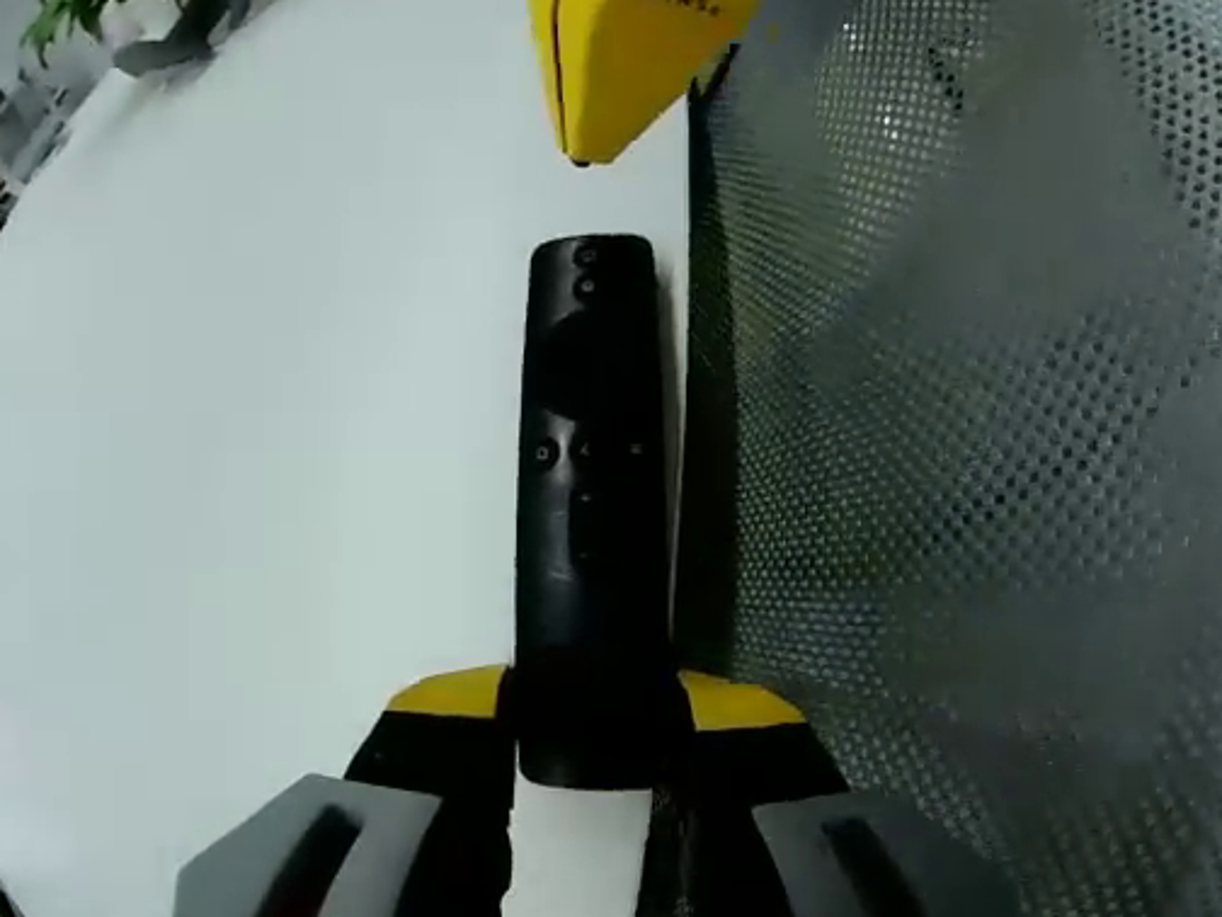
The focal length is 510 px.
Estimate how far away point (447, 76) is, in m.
0.214
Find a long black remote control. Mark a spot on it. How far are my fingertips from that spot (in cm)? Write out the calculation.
Where the fingertips would meet: at (589, 609), depth ~ 12.4 cm
Long black remote control: at (600, 699), depth ~ 10.3 cm
Ahead = object depth - fingertip depth = 10.3 - 12.4 = -2.1 cm
Right of the fingertips ~ 0.3 cm
Down from the fingertips ~ 1.4 cm
Total distance = sqrt(ahead**2 + right**2 + down**2) = sqrt((-2.1)**2 + 0.3**2 + 1.4**2) = 2.5 cm
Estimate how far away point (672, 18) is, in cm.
6.6
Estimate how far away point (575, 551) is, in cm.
11.5
